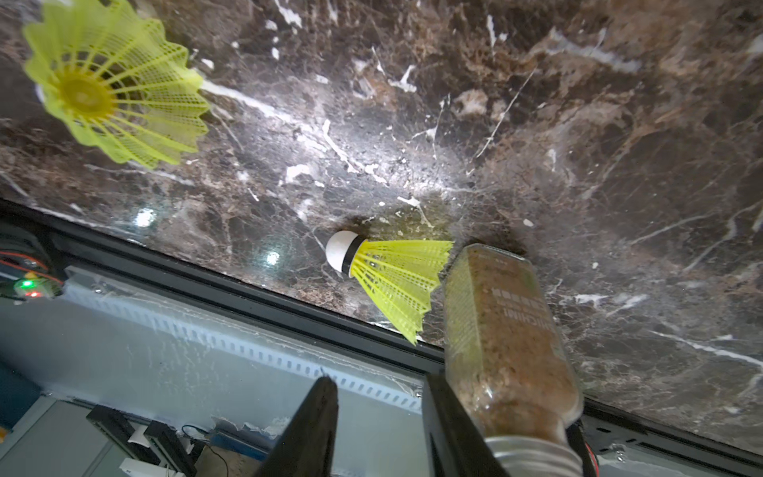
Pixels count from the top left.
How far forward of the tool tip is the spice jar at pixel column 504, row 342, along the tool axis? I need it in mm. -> The approach depth from the fingertips to the spice jar at pixel column 504, row 342 is about 30 mm.
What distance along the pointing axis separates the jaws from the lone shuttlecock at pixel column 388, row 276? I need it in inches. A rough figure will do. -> In the pointing direction, the distance still to close between the jaws and the lone shuttlecock at pixel column 388, row 276 is 3 in.
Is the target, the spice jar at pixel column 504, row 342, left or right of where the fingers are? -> To bring the tool in line with the spice jar at pixel column 504, row 342, nudge it right.
